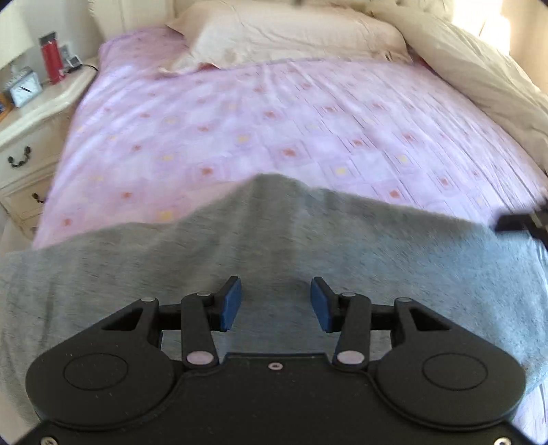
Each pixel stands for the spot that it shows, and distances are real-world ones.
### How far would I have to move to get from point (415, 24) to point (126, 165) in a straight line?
approx 79.8 centimeters

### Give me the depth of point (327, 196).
The camera is 19.4 centimeters from point (327, 196).

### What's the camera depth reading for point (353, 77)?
The camera is 41.7 centimeters from point (353, 77).

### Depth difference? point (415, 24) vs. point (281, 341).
Roughly 34.2 centimeters.

